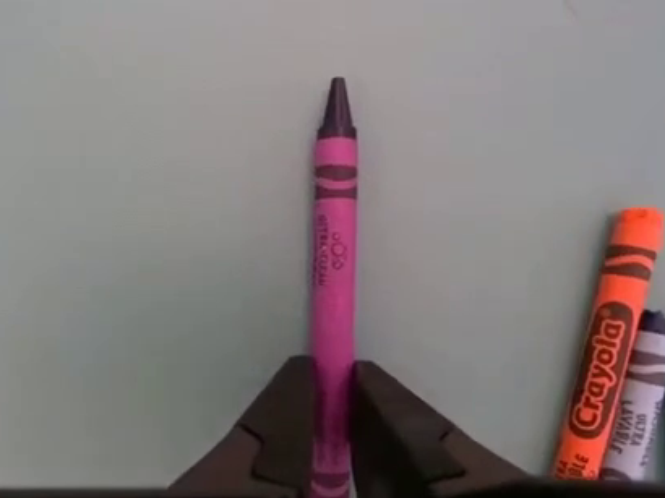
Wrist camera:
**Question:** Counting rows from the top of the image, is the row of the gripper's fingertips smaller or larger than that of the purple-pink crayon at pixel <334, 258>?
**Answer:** The row number is larger for the gripper's fingertips.

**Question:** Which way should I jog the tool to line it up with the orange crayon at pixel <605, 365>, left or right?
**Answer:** Should be right.

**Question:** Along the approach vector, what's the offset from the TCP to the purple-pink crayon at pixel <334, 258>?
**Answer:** About 7 millimetres.

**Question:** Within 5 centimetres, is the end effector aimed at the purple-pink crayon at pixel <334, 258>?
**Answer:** Yes.

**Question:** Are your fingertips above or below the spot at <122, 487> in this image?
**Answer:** The fingertips appear above the spot at <122, 487> in the image.

